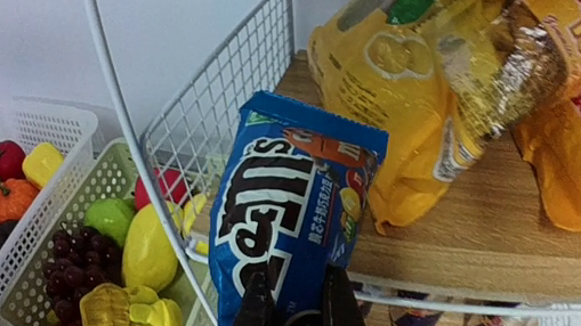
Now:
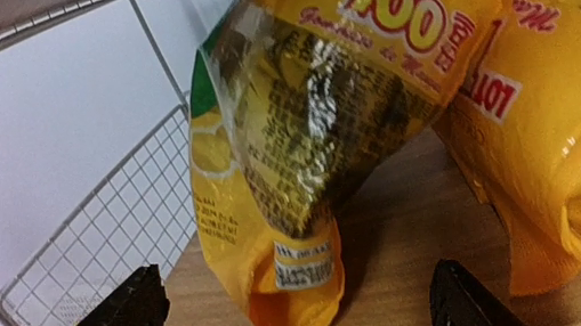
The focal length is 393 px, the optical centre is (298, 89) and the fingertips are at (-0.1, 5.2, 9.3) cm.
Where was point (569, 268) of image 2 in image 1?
out of view
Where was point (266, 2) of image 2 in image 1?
out of view
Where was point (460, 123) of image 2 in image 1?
[551, 107]
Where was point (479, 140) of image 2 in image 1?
[566, 126]
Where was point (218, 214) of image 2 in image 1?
[374, 105]
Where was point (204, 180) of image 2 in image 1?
[376, 75]
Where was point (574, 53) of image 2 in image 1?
out of view
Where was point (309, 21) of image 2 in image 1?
[549, 24]
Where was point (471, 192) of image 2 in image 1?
[517, 149]
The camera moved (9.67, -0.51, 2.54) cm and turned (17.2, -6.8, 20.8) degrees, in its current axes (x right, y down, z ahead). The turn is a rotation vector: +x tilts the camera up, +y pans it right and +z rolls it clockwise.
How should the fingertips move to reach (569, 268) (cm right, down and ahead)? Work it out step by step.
Same point in image 1: out of view, so can't triangulate
Depth ~ 8.3 cm
Right of the camera ~ 7.5 cm
Down from the camera ~ 5.0 cm
From the fingertips = (right, down, depth) - fingertips = (7.5, 5.0, 8.3) - (-0.1, 5.2, 9.3) = (7.6, -0.2, -1.0) cm
Between the fingers? no
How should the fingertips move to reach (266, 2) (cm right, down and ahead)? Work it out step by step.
Same point in image 1: out of view, so can't triangulate
Depth ~ 10.1 cm
Right of the camera = (x - centre x) * depth / focal length = (266 - 298) * 10.1 / 393 = -0.8 cm
Down from the camera = (y - centre y) * depth / focal length = (2 - 89) * 10.1 / 393 = -2.2 cm
From the fingertips = (right, down, depth) - fingertips = (-0.8, -2.2, 10.1) - (-0.1, 5.2, 9.3) = (-0.7, -7.4, 0.8) cm
Between the fingers? no
